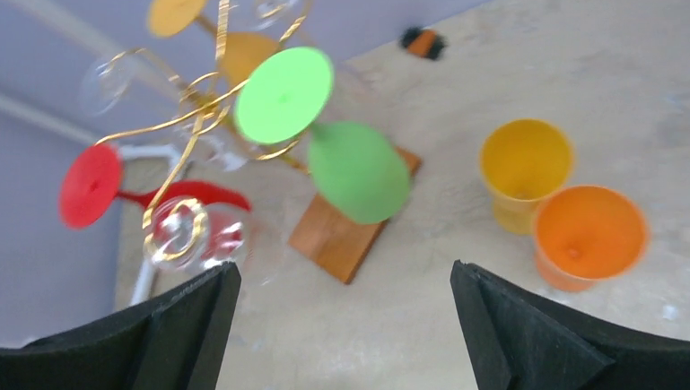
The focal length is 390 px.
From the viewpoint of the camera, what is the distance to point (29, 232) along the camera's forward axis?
2.198 ft

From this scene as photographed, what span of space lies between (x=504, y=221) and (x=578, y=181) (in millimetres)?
103

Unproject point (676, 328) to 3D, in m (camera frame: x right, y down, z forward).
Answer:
(0.352, 0.142, 0.403)

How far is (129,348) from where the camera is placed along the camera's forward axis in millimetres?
77

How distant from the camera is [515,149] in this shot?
0.40m

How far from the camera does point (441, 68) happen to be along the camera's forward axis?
23.93 inches

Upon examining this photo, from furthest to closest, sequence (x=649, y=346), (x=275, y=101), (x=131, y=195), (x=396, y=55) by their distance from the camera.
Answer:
(x=396, y=55) > (x=131, y=195) > (x=275, y=101) > (x=649, y=346)

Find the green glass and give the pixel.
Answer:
(359, 171)

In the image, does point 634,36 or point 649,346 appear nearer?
point 649,346

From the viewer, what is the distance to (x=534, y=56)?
0.55 m

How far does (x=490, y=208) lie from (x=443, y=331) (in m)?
0.17

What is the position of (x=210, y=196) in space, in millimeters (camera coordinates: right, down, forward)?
(-143, 2, 416)

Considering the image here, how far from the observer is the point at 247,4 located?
1.005ft

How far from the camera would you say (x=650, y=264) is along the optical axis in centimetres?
42.9

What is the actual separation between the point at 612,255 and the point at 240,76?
379 mm

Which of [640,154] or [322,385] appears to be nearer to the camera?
[640,154]

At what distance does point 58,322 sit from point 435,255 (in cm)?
65.2

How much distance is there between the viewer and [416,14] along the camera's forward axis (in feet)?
2.04
